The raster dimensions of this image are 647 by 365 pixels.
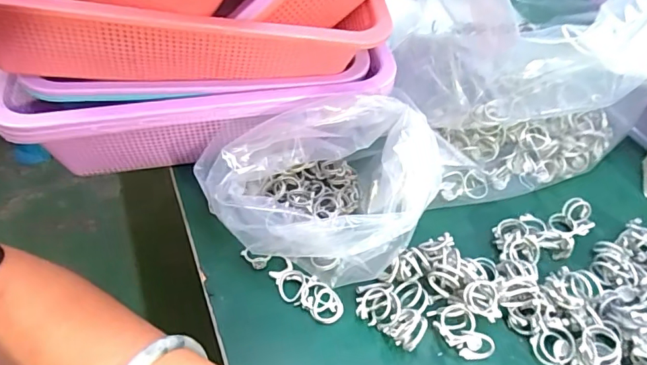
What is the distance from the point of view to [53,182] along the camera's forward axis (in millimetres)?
1308

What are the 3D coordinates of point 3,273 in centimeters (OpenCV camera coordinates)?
(-17.3, 4.9, 25.8)

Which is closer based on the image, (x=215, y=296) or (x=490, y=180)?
(x=215, y=296)

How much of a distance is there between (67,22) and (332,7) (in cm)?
17.2

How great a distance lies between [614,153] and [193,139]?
1.279ft

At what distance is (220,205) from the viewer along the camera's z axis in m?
0.32

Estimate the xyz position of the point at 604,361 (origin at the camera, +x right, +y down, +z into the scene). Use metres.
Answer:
(0.176, 0.112, 0.299)

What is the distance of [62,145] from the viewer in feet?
1.11

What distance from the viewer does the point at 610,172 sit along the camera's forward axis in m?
0.44

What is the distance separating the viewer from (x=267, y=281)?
348 millimetres

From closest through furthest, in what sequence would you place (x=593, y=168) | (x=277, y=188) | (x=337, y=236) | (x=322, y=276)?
(x=337, y=236) < (x=322, y=276) < (x=277, y=188) < (x=593, y=168)

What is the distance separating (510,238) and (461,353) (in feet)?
0.33

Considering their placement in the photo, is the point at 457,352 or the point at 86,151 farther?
the point at 86,151

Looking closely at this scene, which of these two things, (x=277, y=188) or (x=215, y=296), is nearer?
(x=215, y=296)

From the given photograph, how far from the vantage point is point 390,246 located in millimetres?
333

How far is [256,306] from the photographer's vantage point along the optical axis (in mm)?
336

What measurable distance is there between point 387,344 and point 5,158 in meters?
1.39

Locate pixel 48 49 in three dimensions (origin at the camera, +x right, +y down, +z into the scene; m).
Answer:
(-0.180, -0.087, 0.311)

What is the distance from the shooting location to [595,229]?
39.5 cm

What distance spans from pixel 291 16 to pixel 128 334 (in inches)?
8.71

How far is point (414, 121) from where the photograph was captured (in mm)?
324

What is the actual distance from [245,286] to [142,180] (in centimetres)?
98.9

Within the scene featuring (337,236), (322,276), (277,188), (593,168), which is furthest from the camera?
(593,168)
